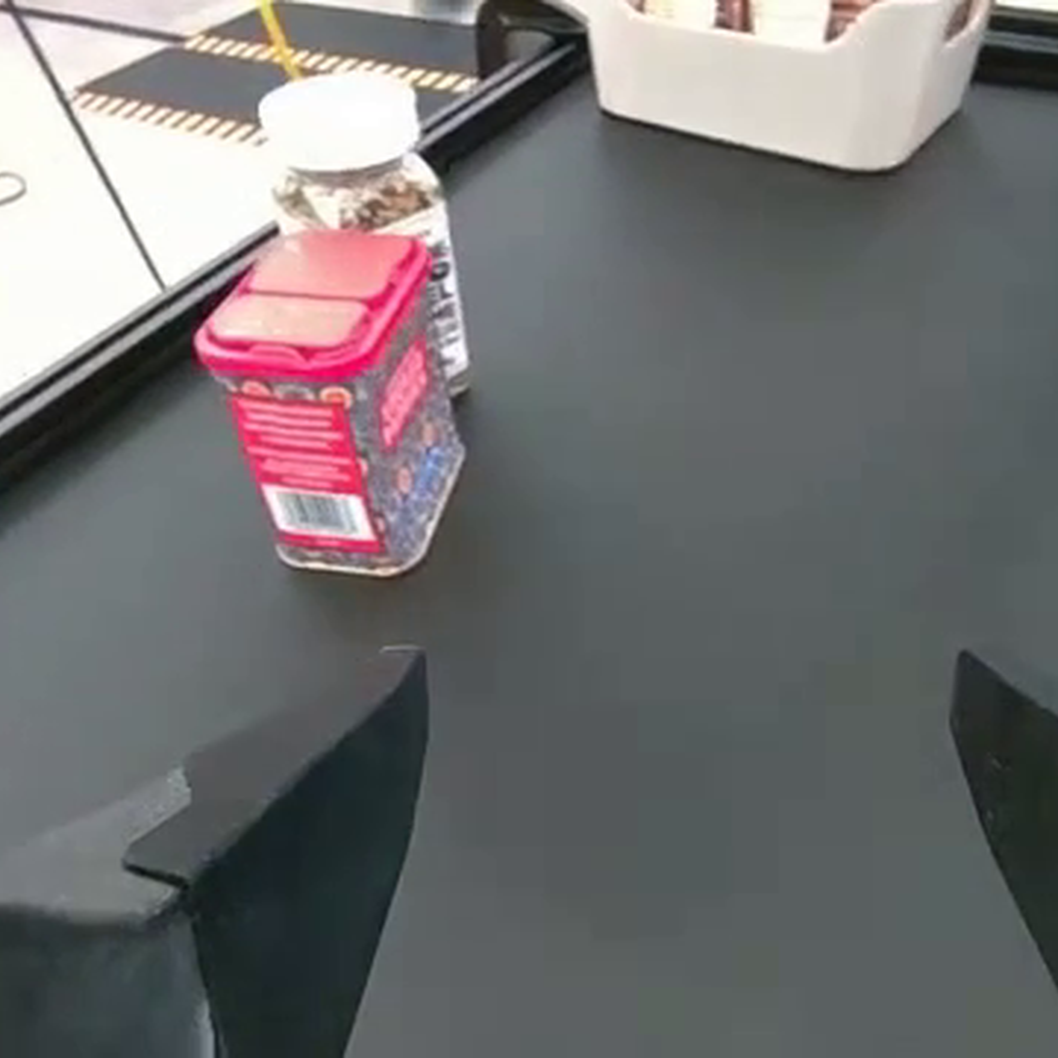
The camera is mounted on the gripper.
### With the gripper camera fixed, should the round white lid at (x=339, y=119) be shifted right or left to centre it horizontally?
right

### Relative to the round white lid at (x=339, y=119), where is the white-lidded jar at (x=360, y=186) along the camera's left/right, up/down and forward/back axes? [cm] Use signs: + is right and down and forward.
[0.5, 1.9, 0.4]

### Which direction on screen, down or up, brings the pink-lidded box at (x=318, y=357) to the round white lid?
up

